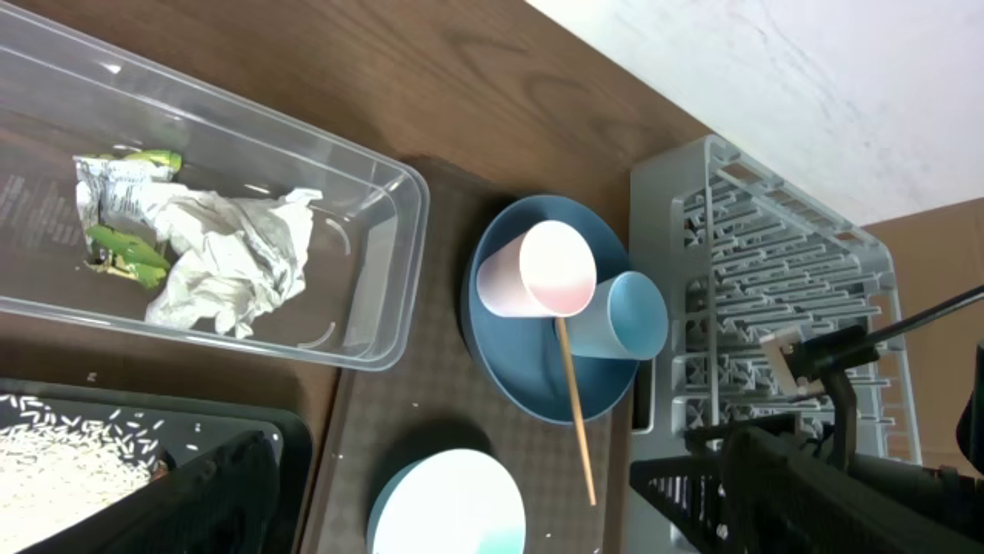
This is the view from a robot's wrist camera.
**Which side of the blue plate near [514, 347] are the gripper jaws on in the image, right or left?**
Left

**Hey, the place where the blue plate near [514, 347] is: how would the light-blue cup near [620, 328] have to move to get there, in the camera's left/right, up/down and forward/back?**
9.6 centimetres left / 1.7 centimetres down / 0.6 centimetres forward

